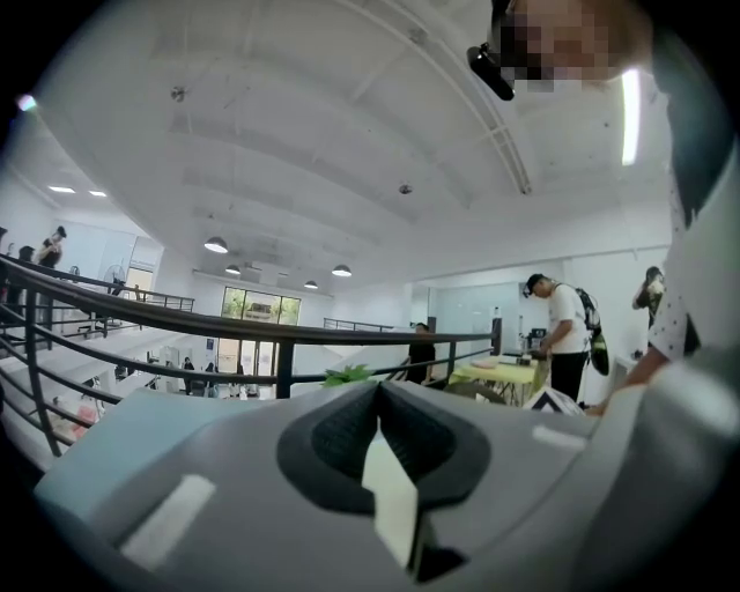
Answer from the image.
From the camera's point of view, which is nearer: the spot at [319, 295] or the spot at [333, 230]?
the spot at [333, 230]
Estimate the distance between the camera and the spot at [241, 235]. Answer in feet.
14.9 ft
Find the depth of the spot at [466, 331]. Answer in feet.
15.5 ft
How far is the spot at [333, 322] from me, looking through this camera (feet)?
20.4 ft
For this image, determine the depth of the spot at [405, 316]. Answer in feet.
15.2 ft
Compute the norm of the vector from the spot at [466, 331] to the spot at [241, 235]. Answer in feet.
24.5 ft
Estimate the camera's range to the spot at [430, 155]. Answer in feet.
7.5 ft
